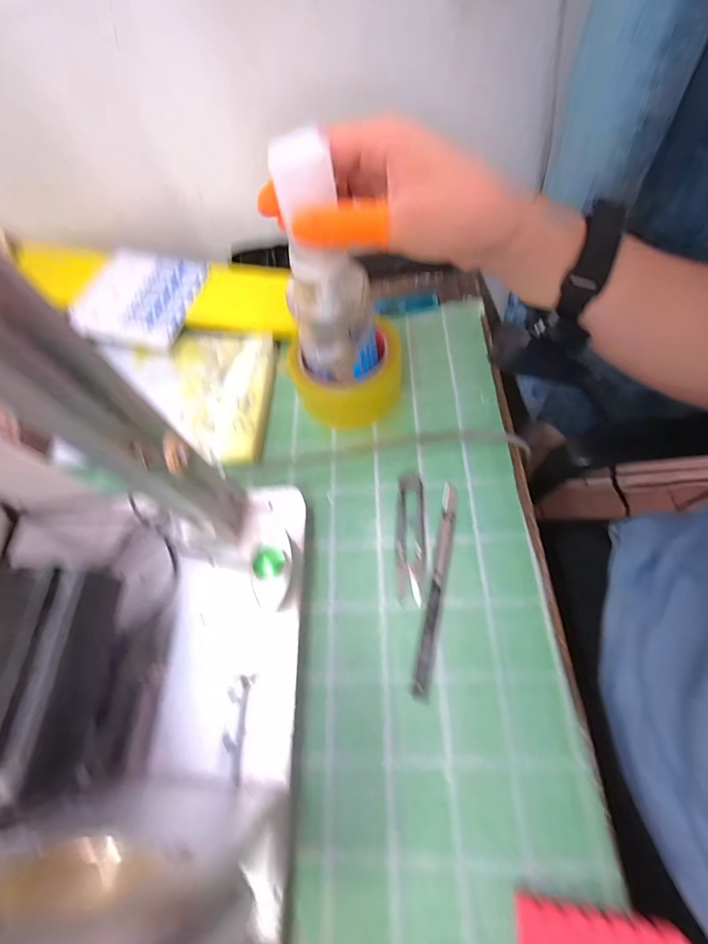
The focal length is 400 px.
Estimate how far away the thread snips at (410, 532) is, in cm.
31.6
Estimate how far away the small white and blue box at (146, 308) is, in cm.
43.3
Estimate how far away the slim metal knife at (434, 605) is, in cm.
29.8
